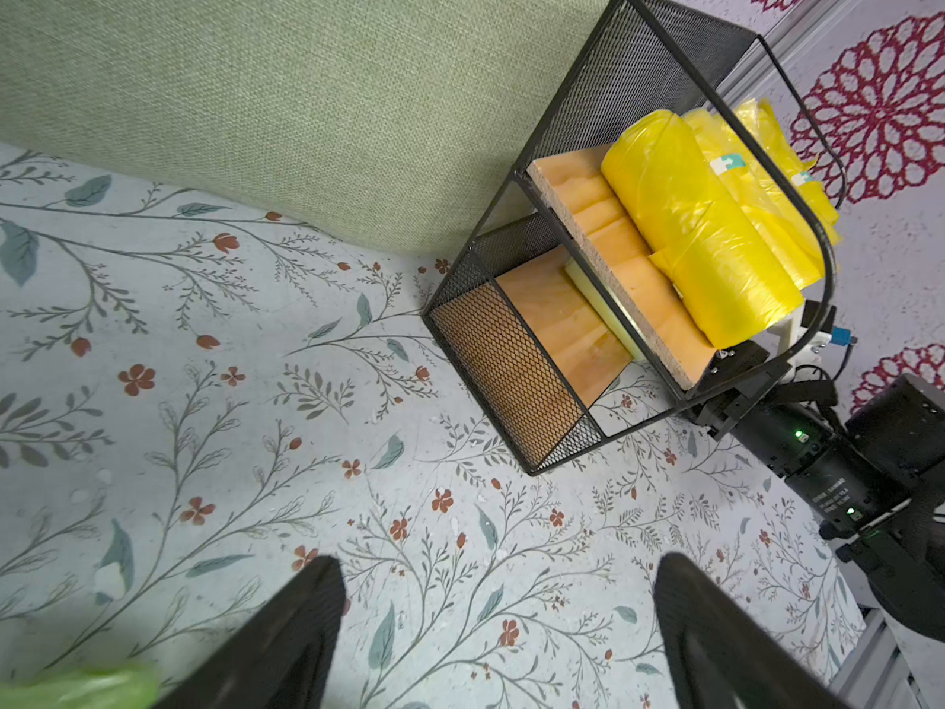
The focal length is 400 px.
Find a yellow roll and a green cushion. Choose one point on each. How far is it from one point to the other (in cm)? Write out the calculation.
Yellow roll: at (733, 282), depth ≈ 21.6 cm
Green cushion: at (353, 114), depth ≈ 21.7 cm
Offset across the image ≈ 22.3 cm
Depth offset = 21.7 - 21.6 = 0.1 cm
Total distance = √(offset across the image² + depth offset²) = √(22.3² + 0.1²) = 22.3 cm
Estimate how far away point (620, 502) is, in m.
0.37
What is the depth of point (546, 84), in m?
0.24
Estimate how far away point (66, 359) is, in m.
0.21
